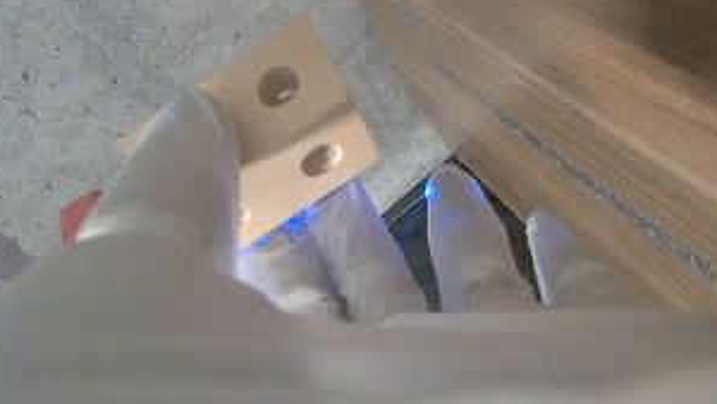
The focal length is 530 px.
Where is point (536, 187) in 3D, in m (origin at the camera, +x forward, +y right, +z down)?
(0.530, 0.180, -0.011)

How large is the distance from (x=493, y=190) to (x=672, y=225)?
0.443 meters

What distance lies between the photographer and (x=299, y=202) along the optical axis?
154mm

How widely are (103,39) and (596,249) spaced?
0.602 m

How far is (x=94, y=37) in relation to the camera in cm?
68.3

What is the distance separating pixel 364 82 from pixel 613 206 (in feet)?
1.682

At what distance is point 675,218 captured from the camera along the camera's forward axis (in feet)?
0.968

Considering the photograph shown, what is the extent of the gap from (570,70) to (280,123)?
0.721 feet

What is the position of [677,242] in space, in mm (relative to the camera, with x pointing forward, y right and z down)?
(313, 196, 23)

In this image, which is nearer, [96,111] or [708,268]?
[708,268]

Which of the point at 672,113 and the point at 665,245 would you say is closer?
the point at 672,113

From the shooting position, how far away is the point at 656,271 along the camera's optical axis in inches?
14.73

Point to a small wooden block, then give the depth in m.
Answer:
[290,106], 0.142 m

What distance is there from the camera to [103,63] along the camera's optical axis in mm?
699

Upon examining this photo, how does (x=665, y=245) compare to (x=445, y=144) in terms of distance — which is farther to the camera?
(x=445, y=144)

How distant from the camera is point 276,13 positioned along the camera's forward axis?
2.432ft

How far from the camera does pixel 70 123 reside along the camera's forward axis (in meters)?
0.715

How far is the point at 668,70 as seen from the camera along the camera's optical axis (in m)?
0.221
